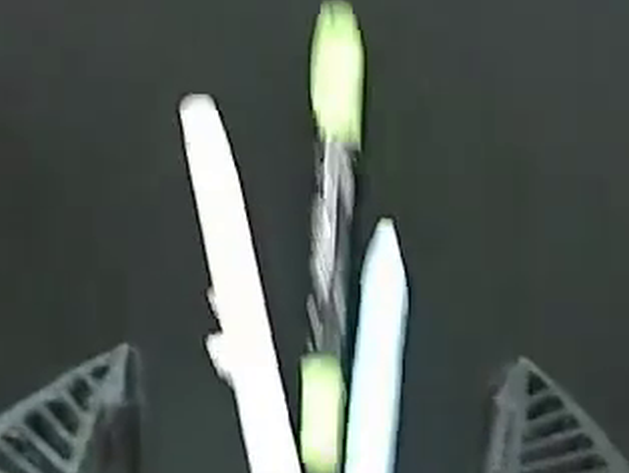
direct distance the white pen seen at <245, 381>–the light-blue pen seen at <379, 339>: 4 centimetres
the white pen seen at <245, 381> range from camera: 24 centimetres
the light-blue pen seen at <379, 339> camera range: 25 centimetres
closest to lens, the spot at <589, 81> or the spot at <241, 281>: the spot at <241, 281>
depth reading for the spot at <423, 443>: 25 centimetres
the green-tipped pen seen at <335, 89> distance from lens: 27 centimetres
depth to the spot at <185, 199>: 26 centimetres
